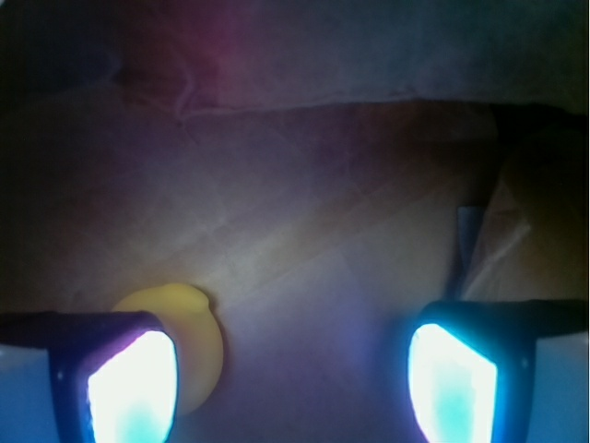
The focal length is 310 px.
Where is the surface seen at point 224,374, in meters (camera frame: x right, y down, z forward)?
(-0.014, 0.038, 0.077)

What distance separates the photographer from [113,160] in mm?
90

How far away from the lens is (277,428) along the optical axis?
74 millimetres

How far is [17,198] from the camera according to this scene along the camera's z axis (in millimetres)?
88

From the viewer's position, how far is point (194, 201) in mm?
87

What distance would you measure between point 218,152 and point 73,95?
51 mm

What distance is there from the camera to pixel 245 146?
9.0 cm

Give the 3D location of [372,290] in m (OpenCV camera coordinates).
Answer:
(0.025, 0.017, 0.081)

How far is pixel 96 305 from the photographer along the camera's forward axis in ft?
0.267

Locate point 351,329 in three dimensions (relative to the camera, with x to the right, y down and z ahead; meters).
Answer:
(0.019, 0.027, 0.079)

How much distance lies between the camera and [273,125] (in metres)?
0.091

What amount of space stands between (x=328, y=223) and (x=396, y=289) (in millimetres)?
25

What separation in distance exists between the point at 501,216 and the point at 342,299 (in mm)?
53

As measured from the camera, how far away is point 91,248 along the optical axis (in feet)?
0.278

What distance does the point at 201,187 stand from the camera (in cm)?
8.8

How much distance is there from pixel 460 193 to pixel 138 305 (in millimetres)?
96

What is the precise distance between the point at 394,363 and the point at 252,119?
0.079 metres

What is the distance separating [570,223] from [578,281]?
0.018 m
